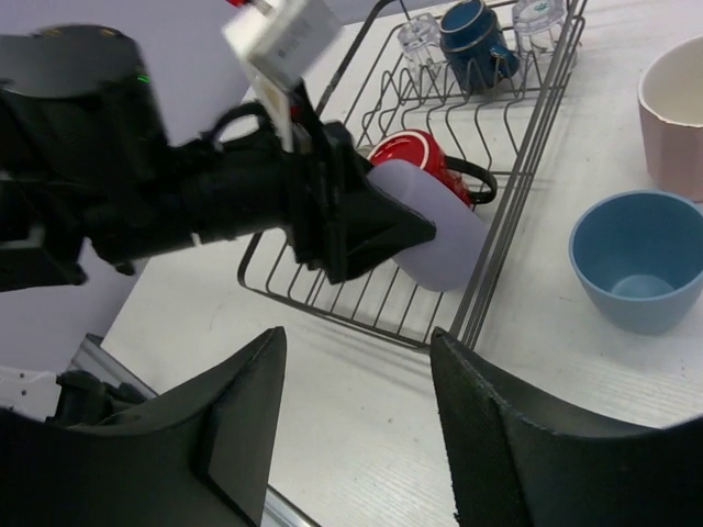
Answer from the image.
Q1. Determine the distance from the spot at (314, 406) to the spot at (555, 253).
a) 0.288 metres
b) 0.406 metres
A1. a)

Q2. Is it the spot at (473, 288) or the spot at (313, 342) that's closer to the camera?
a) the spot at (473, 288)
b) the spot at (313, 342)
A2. a)

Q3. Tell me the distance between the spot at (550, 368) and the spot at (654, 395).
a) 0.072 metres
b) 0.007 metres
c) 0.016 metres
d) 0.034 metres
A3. a)

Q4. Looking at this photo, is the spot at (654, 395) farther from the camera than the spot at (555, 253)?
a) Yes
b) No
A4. b)

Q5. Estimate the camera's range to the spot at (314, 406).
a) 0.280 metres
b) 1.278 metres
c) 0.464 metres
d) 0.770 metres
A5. c)

